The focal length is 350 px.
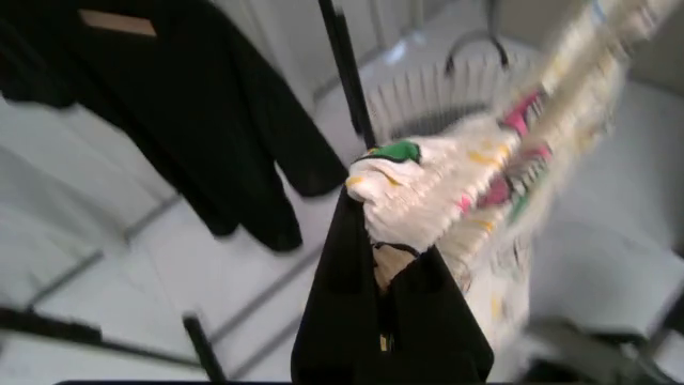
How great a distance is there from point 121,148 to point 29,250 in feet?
1.573

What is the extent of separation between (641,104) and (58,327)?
1.731 m

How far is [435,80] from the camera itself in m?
0.884

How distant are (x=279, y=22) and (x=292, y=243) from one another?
823 millimetres

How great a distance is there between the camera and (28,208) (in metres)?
1.089

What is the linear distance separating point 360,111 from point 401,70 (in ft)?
3.095

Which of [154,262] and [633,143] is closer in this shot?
[633,143]

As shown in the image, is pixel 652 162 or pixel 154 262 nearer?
pixel 652 162

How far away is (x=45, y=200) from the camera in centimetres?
111.8

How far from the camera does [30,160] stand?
3.447 ft

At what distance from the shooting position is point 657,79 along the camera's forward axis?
1.197 metres

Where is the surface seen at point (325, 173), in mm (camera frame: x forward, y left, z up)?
(492, 19, 29)

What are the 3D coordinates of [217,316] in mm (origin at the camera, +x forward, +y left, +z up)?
(1126, 395, -396)

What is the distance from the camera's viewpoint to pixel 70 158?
1118 mm

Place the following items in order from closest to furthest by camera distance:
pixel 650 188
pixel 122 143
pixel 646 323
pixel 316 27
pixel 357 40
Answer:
pixel 646 323 < pixel 650 188 < pixel 122 143 < pixel 316 27 < pixel 357 40

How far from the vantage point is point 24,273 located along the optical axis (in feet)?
4.058

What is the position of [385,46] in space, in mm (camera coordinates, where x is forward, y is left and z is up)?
(1600, -213, 681)

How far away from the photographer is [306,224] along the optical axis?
4.061 ft

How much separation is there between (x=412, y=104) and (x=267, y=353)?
2.709ft

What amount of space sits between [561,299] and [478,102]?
580 millimetres

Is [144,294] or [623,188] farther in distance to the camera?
[144,294]

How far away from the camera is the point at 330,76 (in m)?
1.552

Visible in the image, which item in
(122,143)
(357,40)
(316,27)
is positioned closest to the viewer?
(122,143)
